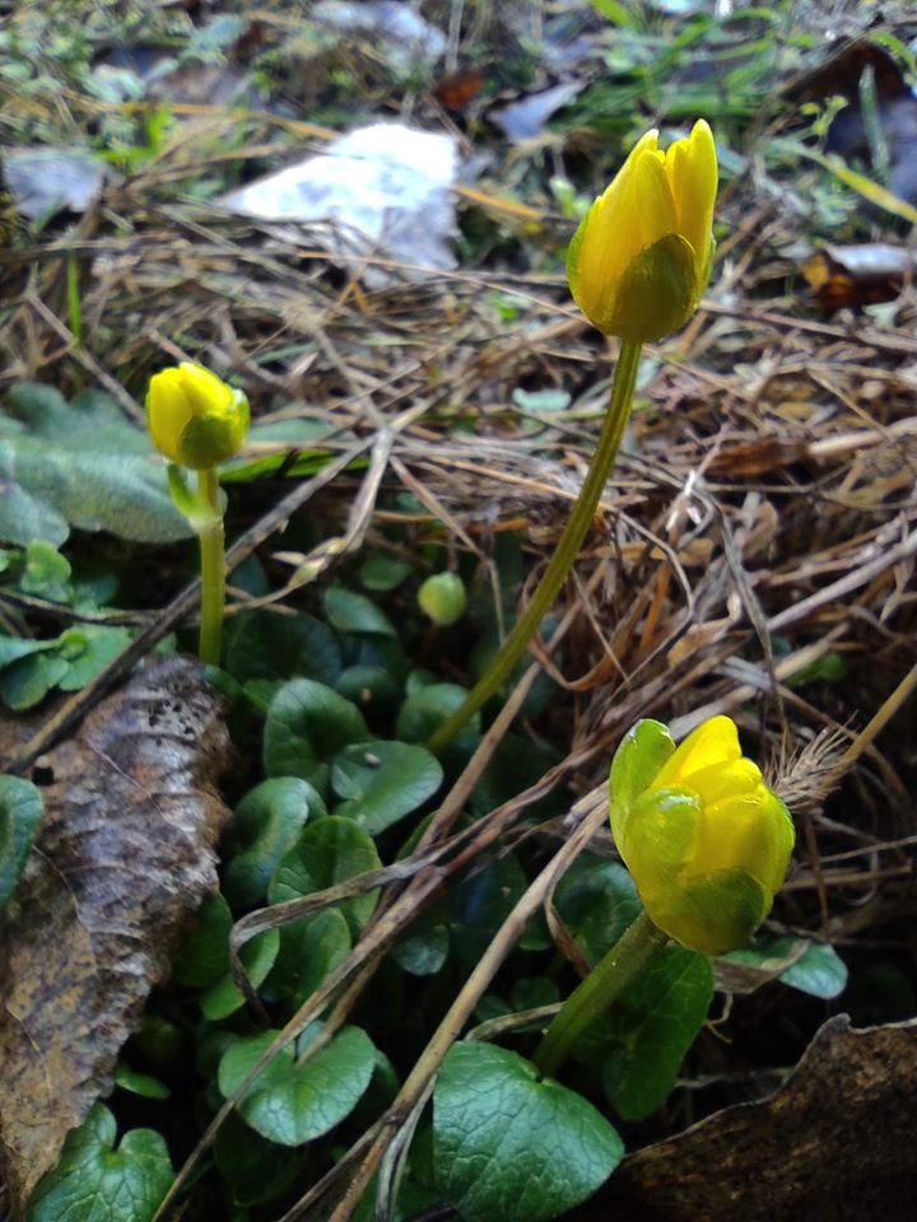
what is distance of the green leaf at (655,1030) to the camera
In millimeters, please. Approximately 159 mm
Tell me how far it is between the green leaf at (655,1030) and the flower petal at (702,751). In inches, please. Approximately 1.6 in
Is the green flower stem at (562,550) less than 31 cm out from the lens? Yes
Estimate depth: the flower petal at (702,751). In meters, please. Approximately 0.133 m
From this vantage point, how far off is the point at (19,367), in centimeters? Approximately 21.5 cm
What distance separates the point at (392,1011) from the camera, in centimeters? Approximately 16.5 cm
